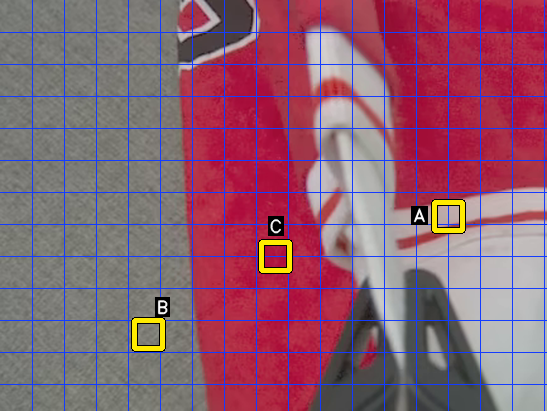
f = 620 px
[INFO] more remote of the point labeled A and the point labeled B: The point labeled B.
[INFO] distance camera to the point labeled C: 0.204m.
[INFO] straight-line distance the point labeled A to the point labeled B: 0.107m.
